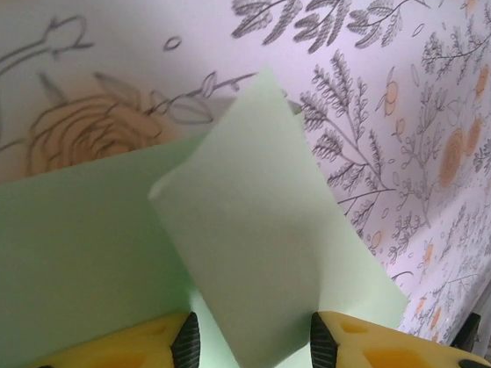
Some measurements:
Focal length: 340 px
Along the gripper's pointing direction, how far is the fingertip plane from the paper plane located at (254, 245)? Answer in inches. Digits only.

0.5

